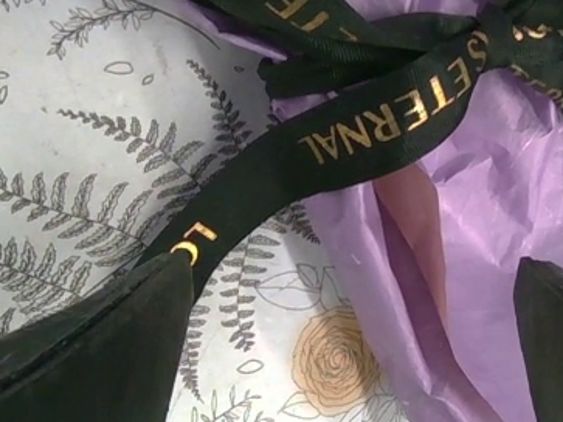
the spot at column 354, row 368 camera range: 25.5 cm
the spot at column 172, row 267 distance to camera: 14.0 cm
the spot at column 473, row 124 distance from the spot at column 400, row 292: 6.4 cm
measured depth of the spot at column 473, row 124: 22.4 cm
lens-to-spot at column 400, row 292 distance: 20.7 cm
